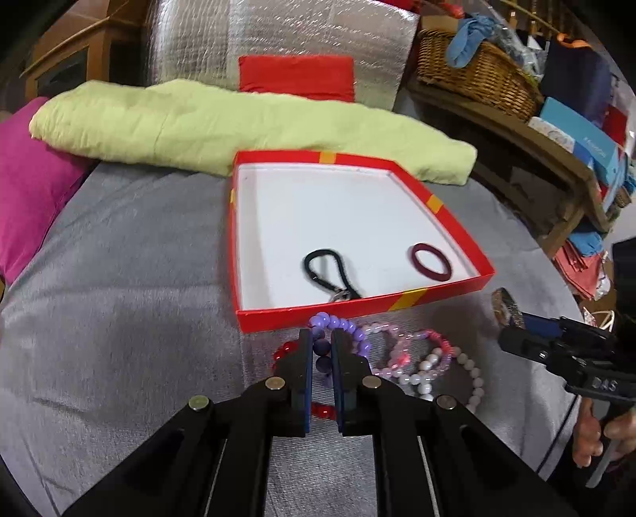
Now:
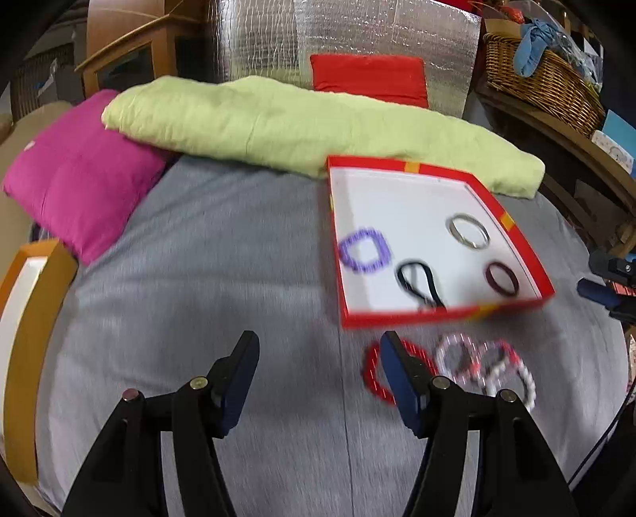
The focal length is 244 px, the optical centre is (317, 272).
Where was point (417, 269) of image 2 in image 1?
[328, 258]
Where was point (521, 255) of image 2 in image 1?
[453, 236]
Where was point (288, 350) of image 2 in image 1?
[184, 360]
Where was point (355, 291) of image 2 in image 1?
[256, 288]
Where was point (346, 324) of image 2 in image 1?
[243, 325]
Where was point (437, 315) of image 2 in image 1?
[351, 306]
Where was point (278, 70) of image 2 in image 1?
[206, 73]
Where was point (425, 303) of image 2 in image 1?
[336, 293]
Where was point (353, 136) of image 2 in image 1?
[264, 129]
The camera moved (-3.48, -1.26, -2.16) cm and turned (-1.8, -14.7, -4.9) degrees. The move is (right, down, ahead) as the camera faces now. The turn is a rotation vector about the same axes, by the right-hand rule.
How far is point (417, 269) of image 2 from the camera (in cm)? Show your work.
Same point in image 1: (328, 258)
Lens distortion: too large to triangulate
Depth ≈ 23.8 cm
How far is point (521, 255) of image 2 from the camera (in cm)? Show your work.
Same point in image 1: (453, 236)
Lens distortion: too large to triangulate
Depth ≈ 24.7 cm
